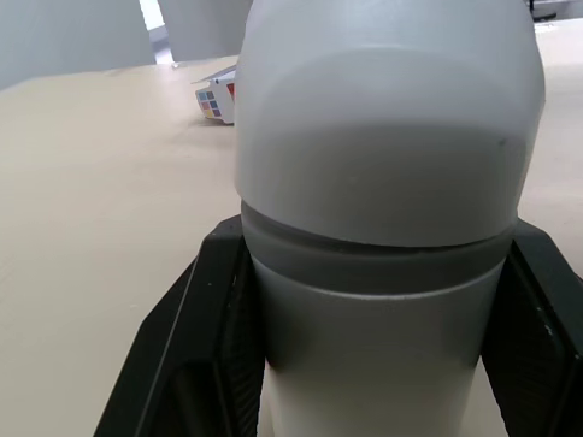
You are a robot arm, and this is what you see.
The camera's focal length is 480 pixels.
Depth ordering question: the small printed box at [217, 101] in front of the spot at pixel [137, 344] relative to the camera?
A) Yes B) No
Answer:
B
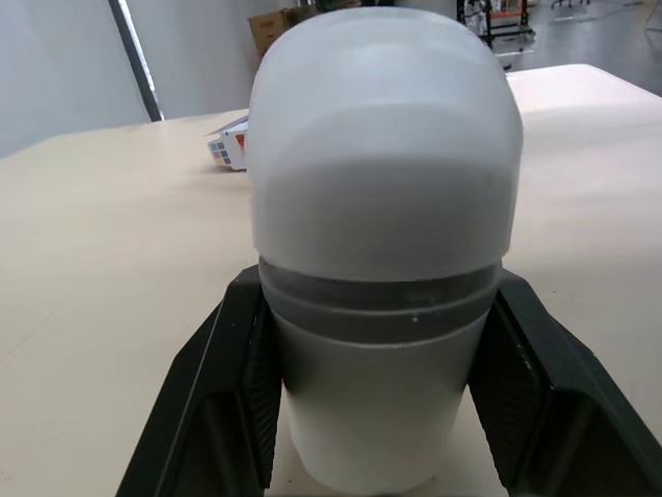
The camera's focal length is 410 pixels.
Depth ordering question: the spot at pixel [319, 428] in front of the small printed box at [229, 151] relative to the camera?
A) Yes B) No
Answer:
A
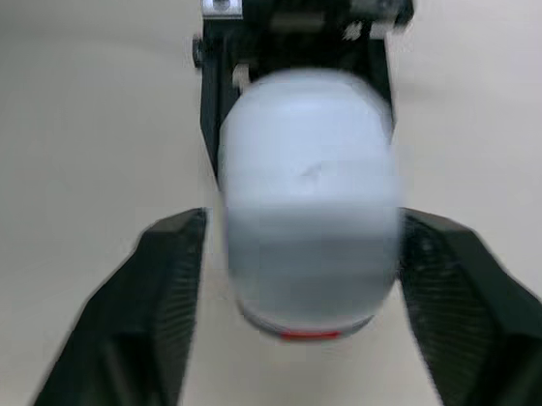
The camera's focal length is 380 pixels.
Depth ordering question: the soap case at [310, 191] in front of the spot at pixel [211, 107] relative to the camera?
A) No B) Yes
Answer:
B
